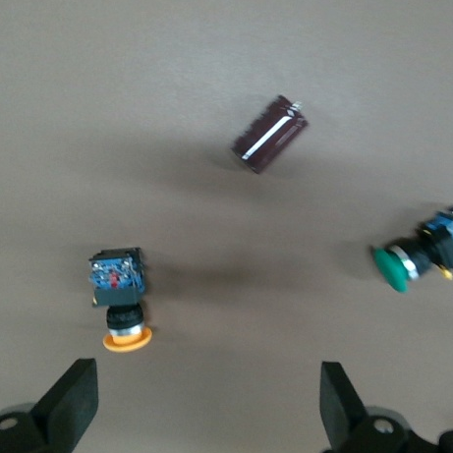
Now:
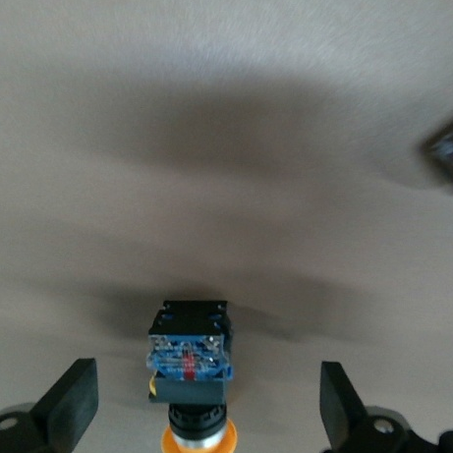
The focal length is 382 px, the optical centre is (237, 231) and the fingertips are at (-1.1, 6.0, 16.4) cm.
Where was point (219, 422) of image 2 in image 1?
[137, 319]
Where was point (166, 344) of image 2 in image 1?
[99, 266]
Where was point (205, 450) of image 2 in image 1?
[129, 338]
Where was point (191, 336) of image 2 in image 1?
[112, 260]
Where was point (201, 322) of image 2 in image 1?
[120, 254]
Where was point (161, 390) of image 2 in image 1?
[99, 298]
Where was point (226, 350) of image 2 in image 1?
[135, 270]
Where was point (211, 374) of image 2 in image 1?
[126, 284]
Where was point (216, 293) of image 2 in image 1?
[132, 242]
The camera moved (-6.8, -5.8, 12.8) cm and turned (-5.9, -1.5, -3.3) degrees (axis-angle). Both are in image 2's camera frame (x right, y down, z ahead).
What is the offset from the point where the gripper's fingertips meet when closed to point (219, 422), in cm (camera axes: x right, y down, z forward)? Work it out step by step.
Match in image 1: (137, 319)
Lens distortion: small
Corrected for the turn = (137, 319) rotated by (5.9, 1.5, 3.3) degrees = (146, 273)
Disparity in y = 273 - 422 = -149 px
Pixels from centre = 273 - 231 = 42 px
Depth = (focal length * move down - pixels from centre * move ahead) / disparity = (382 * (-5.8) - 42 * 12.8) / (-149) = (-2215.6 - 537.6) / (-149) = -2753.2 / (-149) = 18.5 cm
Right of the camera = (x - centre x) * depth / focal length = (219 - 237) * 18.5 / 382 = -0.9 cm
Down from the camera = (y - centre y) * depth / focal length = (422 - 231) * 18.5 / 382 = 9.2 cm
Offset = (right, down, depth) - fingertips = (-0.9, 9.2, 18.5) - (-1.1, 6.0, 16.4) = (0.2, 3.2, 2.1) cm
Between the fingers? no
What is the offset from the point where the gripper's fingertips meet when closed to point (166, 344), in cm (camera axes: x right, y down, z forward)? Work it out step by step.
Match in image 1: (99, 266)
Lens distortion: small
Corrected for the turn = (99, 266) rotated by (5.9, 1.5, 3.3) degrees = (110, 219)
Disparity in y = 219 - 344 = -125 px
Pixels from centre = 219 - 231 = -12 px
Depth = (focal length * move down - pixels from centre * move ahead) / disparity = (382 * (-5.8) - (-12) * 12.8) / (-125) = (-2215.6 - (-153.6)) / (-125) = -2062 / (-125) = 16.5 cm
Right of the camera = (x - centre x) * depth / focal length = (166 - 237) * 16.5 / 382 = -3.1 cm
Down from the camera = (y - centre y) * depth / focal length = (344 - 231) * 16.5 / 382 = 4.9 cm
Offset = (right, down, depth) - fingertips = (-3.1, 4.9, 16.5) - (-1.1, 6.0, 16.4) = (-2.0, -1.1, 0.1) cm
Between the fingers? maybe
